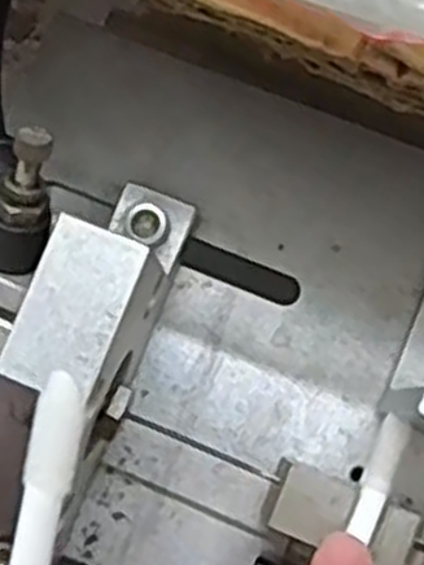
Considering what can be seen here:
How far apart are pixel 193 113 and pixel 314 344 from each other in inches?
2.80

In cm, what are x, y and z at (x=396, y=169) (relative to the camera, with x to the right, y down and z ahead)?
(5.0, -3.1, 27.6)

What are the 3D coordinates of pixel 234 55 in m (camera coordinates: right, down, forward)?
(0.007, -0.068, 0.300)

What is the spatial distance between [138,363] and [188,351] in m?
0.014

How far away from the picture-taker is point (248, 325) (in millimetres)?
272

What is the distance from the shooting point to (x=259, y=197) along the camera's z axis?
275 mm

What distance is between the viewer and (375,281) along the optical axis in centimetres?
27.3

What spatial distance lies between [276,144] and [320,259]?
0.111ft

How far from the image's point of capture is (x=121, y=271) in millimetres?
206

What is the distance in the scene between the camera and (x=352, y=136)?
0.277 metres

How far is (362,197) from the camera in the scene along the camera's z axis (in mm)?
275

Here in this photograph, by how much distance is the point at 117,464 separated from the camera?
268mm

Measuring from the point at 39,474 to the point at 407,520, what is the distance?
0.108 meters

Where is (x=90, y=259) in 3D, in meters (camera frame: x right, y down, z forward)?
(-0.025, -0.005, 0.206)

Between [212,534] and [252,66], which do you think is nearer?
[212,534]

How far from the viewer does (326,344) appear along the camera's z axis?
0.889 feet

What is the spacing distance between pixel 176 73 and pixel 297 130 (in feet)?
0.123

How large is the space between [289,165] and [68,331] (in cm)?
9.7

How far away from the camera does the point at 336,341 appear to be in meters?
0.271

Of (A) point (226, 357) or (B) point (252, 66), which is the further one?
(B) point (252, 66)
